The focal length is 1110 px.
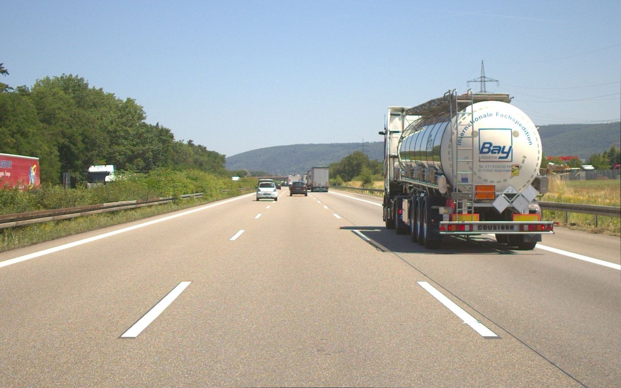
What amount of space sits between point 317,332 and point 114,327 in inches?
85.6

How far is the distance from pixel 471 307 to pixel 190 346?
4469 millimetres

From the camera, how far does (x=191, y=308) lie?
13.3 m

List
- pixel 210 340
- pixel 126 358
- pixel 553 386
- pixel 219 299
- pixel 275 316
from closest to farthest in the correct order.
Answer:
pixel 553 386 → pixel 126 358 → pixel 210 340 → pixel 275 316 → pixel 219 299

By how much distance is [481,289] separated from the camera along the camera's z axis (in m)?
15.7

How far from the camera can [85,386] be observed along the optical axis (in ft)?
27.1

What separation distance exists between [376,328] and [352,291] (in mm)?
3906

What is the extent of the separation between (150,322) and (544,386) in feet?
16.7

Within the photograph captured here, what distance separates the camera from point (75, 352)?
9993 millimetres

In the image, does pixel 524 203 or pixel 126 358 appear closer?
pixel 126 358

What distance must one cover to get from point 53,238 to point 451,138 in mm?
10310

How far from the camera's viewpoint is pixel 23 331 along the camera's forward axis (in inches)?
443

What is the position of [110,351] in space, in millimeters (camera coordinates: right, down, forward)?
(-1784, 1451, 10001)

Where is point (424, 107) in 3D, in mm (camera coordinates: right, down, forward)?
(3233, -2285, 30880)

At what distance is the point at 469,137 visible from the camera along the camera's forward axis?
2217 cm

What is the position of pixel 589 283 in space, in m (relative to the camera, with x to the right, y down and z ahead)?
(4.25, 1.40, 16.77)

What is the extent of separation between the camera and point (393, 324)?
38.9 feet

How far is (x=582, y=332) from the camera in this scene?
37.1 feet

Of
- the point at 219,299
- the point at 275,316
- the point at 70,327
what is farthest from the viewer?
the point at 219,299

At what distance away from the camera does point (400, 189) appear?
33.6m

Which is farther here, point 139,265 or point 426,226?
point 426,226

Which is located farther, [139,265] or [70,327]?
[139,265]

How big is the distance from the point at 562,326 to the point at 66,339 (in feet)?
16.9
